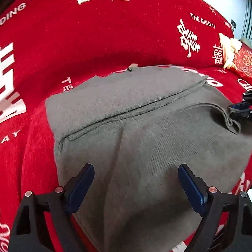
How far does the red cover at pixel [76, 38] lie from the point of view of this shot? (Unit: m) Use a full sentence.
The camera's distance to the red cover at pixel [76, 38] comes out to 0.267 m.
How far is the grey knit sweater at pixel [154, 120] from where the picture was taken? (Unit: m) Use a full sentence.
The range from the camera to the grey knit sweater at pixel [154, 120] is 0.184 m.
Checking: how far is the grey knit sweater at pixel [154, 120] from the red cover at pixel [76, 38]? (Unit: m) Use a full sentence.
The grey knit sweater at pixel [154, 120] and the red cover at pixel [76, 38] are 0.330 m apart.
Compare the depth of the spot at [175, 35] and the spot at [159, 218]. Which is farther? Use a full sentence.
Comparing how far the spot at [175, 35] and the spot at [159, 218] are from the camera, the farther is the spot at [175, 35].
What's the depth of the spot at [168, 163] in this frame? (Unit: m) Use a full sentence.
The spot at [168, 163] is at a depth of 0.128 m.
